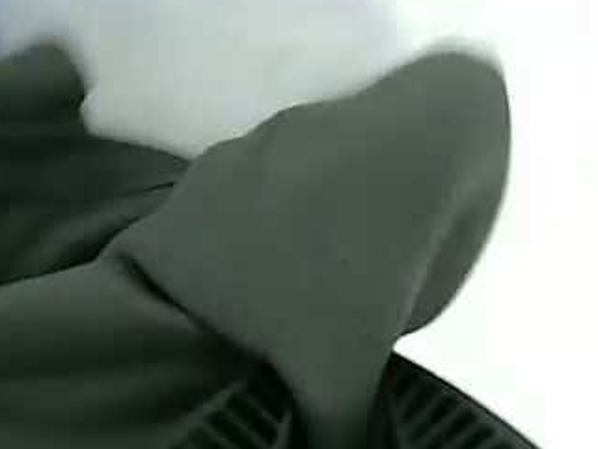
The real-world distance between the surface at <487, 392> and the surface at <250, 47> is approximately 11.4 centimeters.
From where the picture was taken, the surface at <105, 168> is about 20.1 centimeters away.
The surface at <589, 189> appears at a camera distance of 20.9 centimeters.
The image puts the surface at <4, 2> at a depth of 21.1 centimeters.
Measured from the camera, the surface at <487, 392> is 23.3 centimeters away.
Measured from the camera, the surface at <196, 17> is 20.6 centimeters away.
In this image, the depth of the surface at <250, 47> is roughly 20.7 centimeters.
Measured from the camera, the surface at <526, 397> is 23.2 centimeters away.
